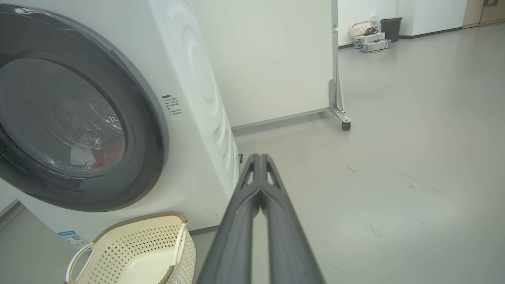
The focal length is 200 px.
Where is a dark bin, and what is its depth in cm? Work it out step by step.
Location: (391, 28)
Edges: (391, 18), (393, 41)
Apparent span = √((393 − 391)² + (41 − 18)²) = 23 px
True span ≈ 27.3 cm
Depth = focal length × true span ÷ apparent span = 200 × 27.3 ÷ 23 = 237.4 cm
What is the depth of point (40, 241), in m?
0.772
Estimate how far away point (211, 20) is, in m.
0.813
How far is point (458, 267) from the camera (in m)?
0.426
